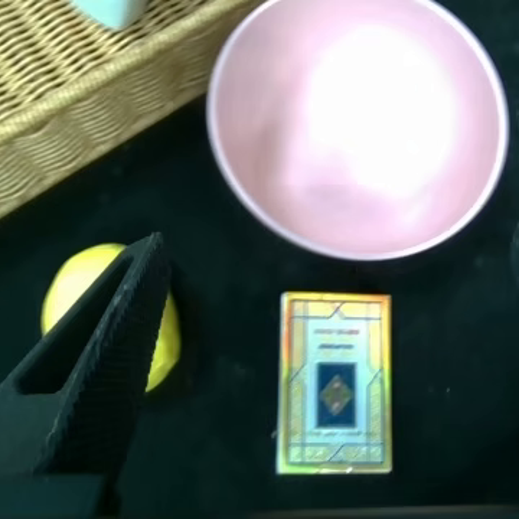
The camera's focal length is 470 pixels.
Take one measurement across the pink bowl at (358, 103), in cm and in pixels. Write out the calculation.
Physical size ≈ 14.9 cm
Edge pixels: (209, 129), (508, 129)
Size in the image = 508 − 209 = 299 px
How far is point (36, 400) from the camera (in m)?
0.07
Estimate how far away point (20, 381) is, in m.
0.07
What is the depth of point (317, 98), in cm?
28.8
